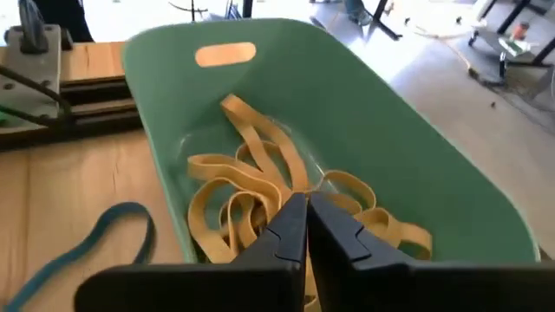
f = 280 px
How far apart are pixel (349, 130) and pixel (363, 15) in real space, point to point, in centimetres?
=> 302.1 centimetres
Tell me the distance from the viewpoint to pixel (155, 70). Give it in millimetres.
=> 234 millimetres
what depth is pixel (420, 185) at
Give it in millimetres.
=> 219 millimetres
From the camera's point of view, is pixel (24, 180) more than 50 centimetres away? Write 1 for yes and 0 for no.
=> 0
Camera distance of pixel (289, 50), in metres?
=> 0.288 metres
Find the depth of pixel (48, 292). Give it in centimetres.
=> 19.8 centimetres
